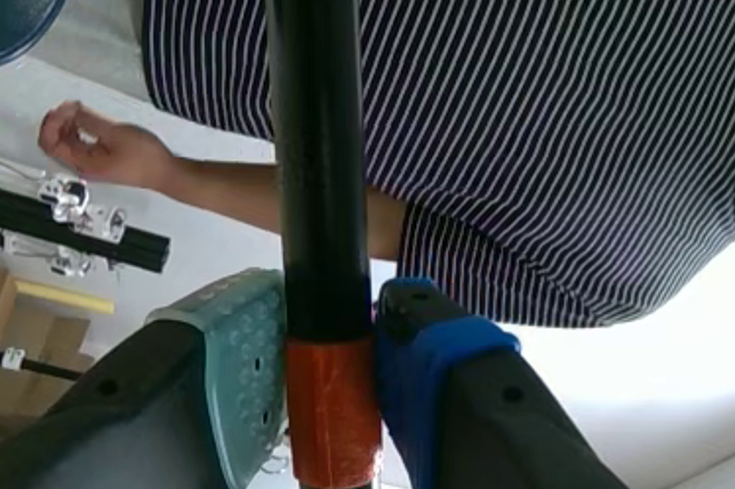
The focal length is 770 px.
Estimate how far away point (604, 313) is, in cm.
73.2
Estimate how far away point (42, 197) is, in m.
1.531
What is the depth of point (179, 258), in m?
1.886
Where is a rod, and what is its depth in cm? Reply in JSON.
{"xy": [319, 107], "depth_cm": 10.6}
